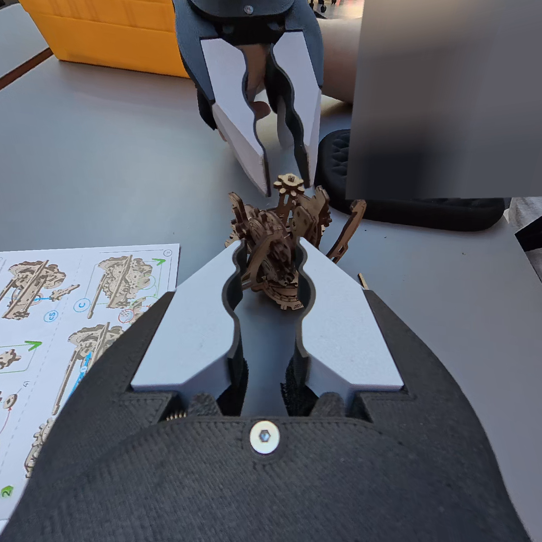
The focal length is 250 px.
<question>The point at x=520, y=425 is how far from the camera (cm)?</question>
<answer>15.3 centimeters</answer>
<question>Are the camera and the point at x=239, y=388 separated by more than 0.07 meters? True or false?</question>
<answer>true</answer>
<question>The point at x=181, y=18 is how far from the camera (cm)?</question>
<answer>15.0 centimeters</answer>
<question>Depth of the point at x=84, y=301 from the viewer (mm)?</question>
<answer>173 millimeters</answer>
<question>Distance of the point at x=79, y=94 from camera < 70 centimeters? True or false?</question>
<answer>true</answer>
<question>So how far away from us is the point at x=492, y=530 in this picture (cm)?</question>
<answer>4.3 centimeters</answer>
